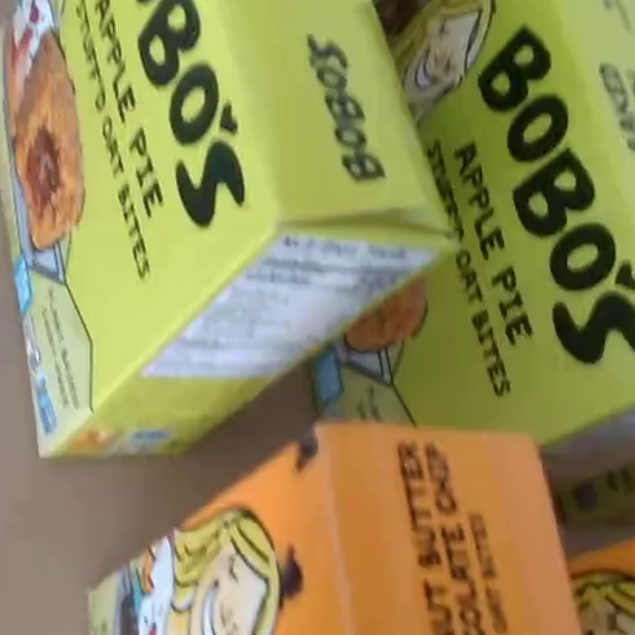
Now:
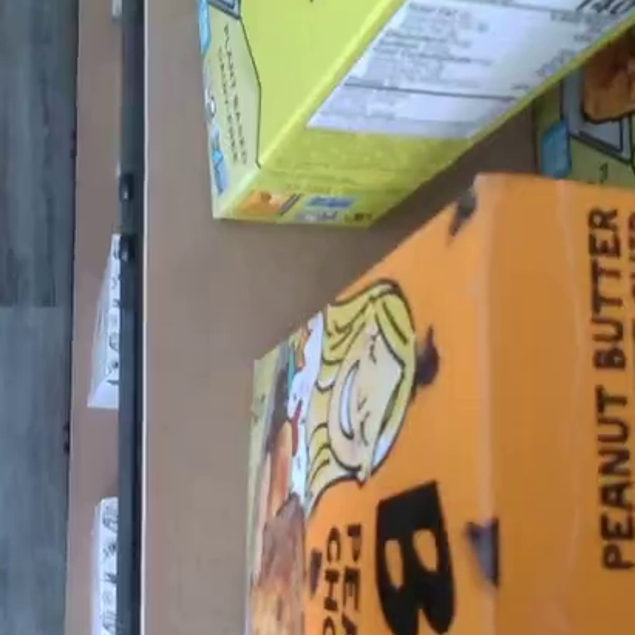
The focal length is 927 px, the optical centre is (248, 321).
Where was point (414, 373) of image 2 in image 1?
[279, 587]
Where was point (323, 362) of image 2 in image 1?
[176, 584]
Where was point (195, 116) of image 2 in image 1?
[15, 363]
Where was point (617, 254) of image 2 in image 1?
[421, 476]
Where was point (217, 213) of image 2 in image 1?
[44, 452]
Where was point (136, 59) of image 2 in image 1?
out of view
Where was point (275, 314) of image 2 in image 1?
[105, 542]
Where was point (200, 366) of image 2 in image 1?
[36, 603]
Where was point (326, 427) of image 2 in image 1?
out of view
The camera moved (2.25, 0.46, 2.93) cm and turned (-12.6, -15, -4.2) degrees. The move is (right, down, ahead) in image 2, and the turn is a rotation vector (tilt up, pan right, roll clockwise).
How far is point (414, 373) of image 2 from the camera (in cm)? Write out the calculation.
Same point in image 1: (279, 587)
Lens distortion: small
Corrected for the turn = (279, 587) rotated by (12.6, 15, 4.2) degrees = (512, 392)
Parallax in x = 512 - 414 = 98 px
Pixels from centre = 512 - 248 = 264 px
Depth = (focal length × move right - pixels from centre × move ahead) / parallax = (927 × 2.25 - 264 × 2.93) / 98 = (2085.75 - 773.52) / 98 = 1312.23 / 98 = 13.4 cm
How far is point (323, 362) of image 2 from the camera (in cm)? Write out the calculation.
Same point in image 1: (176, 584)
Lens distortion: small
Corrected for the turn = (176, 584) rotated by (12.6, 15, 4.2) degrees = (408, 377)
Parallax in x = 408 - 323 = 85 px
Pixels from centre = 408 - 248 = 160 px
Depth = (focal length × move right - pixels from centre × move ahead) / parallax = (927 × 2.25 - 160 × 2.93) / 85 = (2085.75 - 468.8) / 85 = 1616.95 / 85 = 19.0 cm
